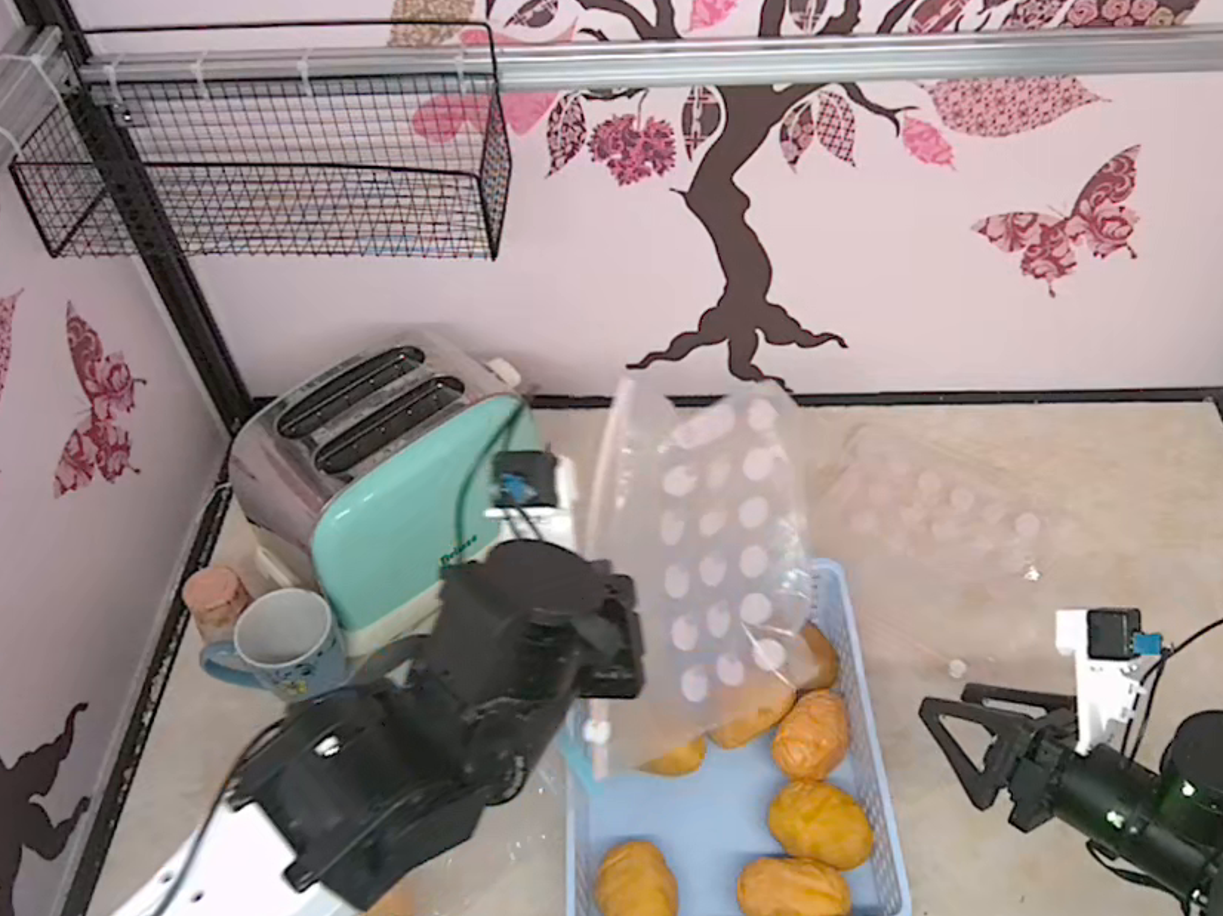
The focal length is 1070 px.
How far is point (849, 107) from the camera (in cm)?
101.4
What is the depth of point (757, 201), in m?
1.095
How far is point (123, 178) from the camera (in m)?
0.991
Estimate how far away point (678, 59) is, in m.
0.959
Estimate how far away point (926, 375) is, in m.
1.245
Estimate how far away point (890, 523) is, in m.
1.116
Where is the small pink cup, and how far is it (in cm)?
(215, 595), 92.7 cm
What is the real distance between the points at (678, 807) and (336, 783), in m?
0.498
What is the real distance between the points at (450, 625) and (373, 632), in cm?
55.8
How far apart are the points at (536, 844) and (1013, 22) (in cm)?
80.4
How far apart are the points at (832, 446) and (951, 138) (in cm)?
34.1
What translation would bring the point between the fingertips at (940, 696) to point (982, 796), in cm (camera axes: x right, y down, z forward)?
1.0, 5.0, -7.5
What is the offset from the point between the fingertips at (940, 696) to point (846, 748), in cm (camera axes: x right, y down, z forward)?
-4.1, 8.0, 19.0
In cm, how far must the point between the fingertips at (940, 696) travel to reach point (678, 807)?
27.5
